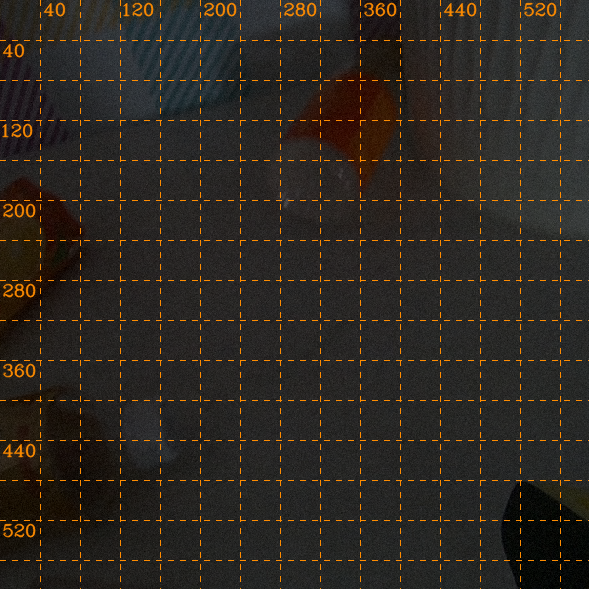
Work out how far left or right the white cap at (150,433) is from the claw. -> left: 4.1 centimeters
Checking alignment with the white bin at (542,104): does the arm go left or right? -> right
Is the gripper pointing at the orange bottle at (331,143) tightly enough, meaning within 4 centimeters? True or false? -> false
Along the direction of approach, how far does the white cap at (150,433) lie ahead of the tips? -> 11.3 centimeters
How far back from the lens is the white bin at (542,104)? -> 23.1 centimeters
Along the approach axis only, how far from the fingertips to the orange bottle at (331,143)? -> 22.9 centimeters
